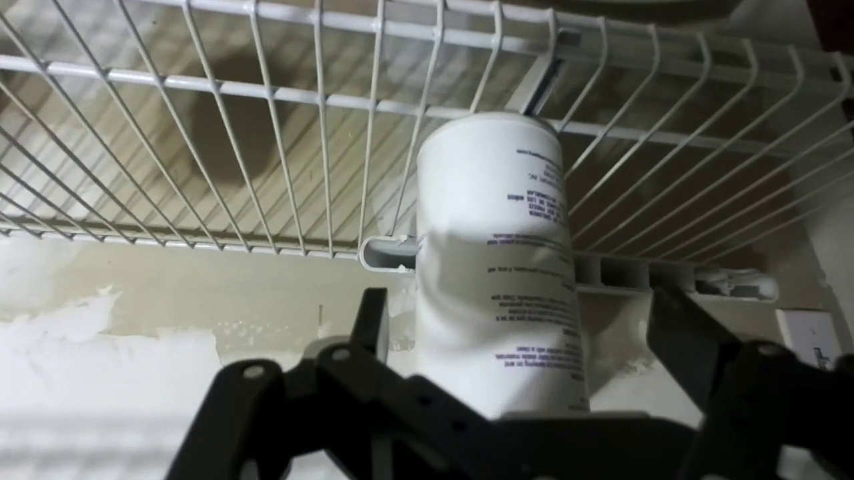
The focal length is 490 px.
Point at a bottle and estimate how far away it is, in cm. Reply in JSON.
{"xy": [497, 267], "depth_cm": 21.4}
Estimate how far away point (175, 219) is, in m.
0.40
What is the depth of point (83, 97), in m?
0.25
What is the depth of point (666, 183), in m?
0.32
